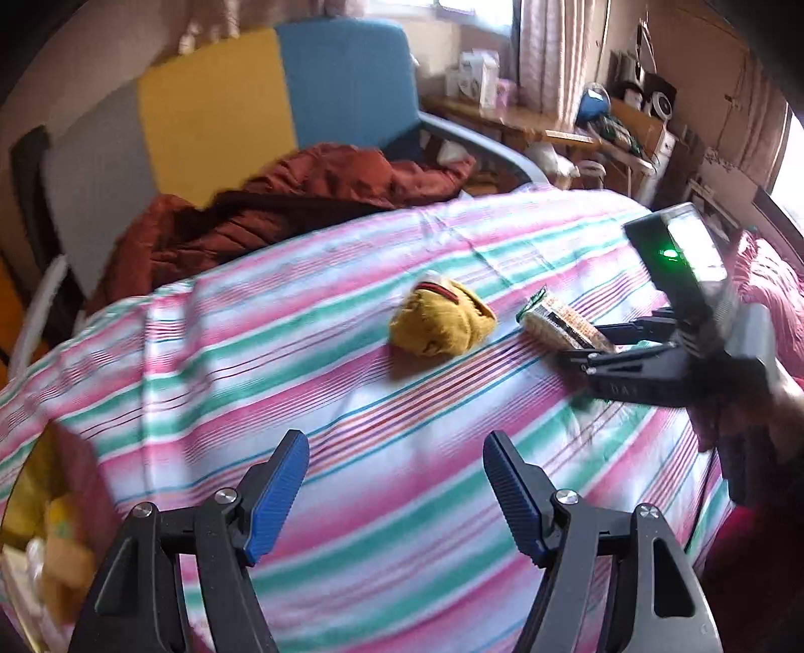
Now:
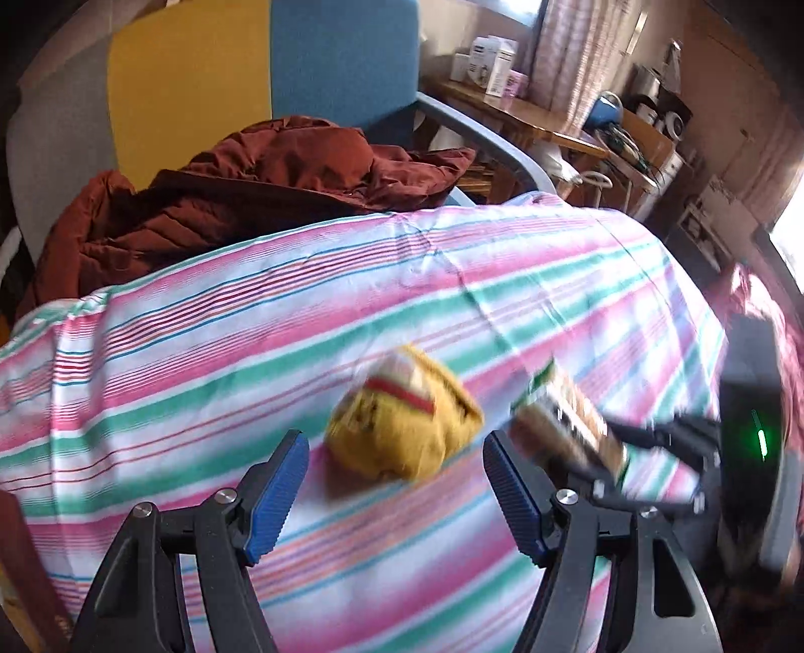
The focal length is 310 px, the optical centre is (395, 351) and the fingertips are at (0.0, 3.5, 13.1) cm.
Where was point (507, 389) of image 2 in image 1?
[513, 309]
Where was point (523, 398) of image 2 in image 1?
[525, 310]
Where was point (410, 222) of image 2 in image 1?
[428, 212]
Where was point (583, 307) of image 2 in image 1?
[571, 258]
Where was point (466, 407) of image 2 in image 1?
[482, 310]
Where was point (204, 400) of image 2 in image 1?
[292, 329]
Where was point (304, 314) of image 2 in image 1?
[362, 272]
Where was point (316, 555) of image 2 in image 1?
[386, 419]
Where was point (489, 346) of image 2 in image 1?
[496, 285]
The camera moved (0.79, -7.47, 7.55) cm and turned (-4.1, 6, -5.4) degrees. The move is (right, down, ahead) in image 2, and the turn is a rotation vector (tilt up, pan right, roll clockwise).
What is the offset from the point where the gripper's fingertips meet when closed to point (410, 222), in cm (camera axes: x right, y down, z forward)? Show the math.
Same point in image 1: (428, 212)
Lens distortion: too large to triangulate
Estimated depth: about 27.5 cm
Right of the camera: about 1.4 cm
Down from the camera: about -12.2 cm
From the fingertips = (right, down, depth) - fingertips = (1.4, -12.2, 27.5) - (0.0, 3.5, 13.1) = (1.4, -15.7, 14.4) cm
Between the fingers? no
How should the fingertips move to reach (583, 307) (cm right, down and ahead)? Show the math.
Same point in image 1: (571, 258)
Lens distortion: too large to triangulate
Estimated depth: about 26.0 cm
Right of the camera: about 18.3 cm
Down from the camera: about -4.2 cm
From the fingertips = (right, down, depth) - fingertips = (18.3, -4.2, 26.0) - (0.0, 3.5, 13.1) = (18.3, -7.7, 12.9) cm
Between the fingers? no
